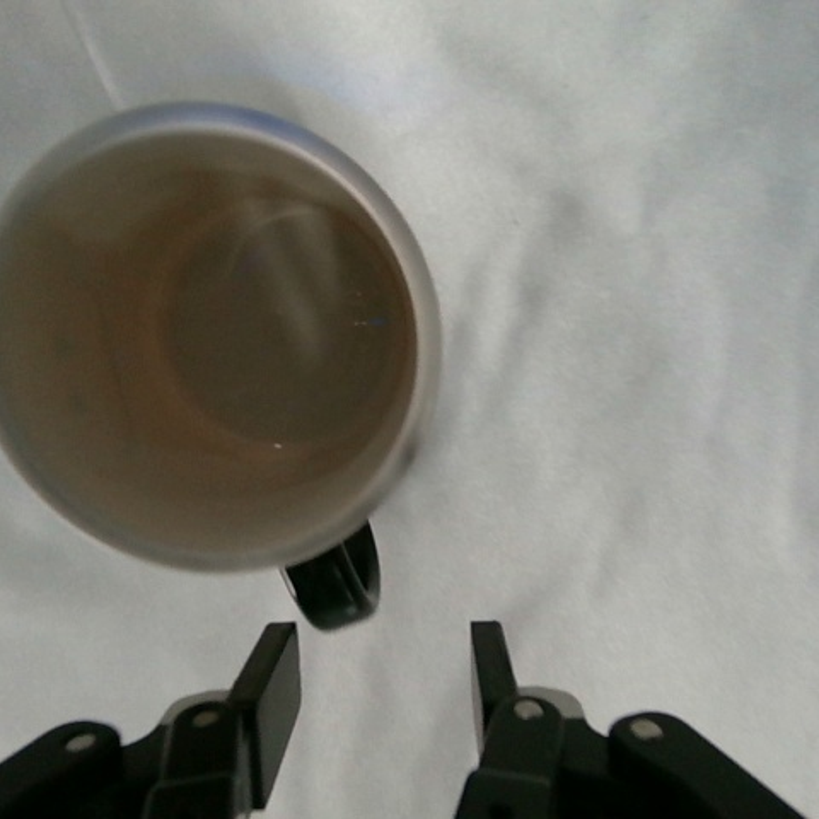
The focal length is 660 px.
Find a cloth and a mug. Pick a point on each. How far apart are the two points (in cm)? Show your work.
Cloth: pixel (686, 212), depth ≈ 21.6 cm
Mug: pixel (205, 306), depth ≈ 20.7 cm
Difference in the image plane ≈ 15.8 cm
Depth difference = 21.6 - 20.7 = 0.9 cm
Total distance = sqrt(difference in the image plane^2 + depth difference^2) = sqrt(15.8^2 + 0.9^2) = 15.8 cm
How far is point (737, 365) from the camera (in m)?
0.225
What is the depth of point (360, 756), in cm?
24.0
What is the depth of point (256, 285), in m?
0.207
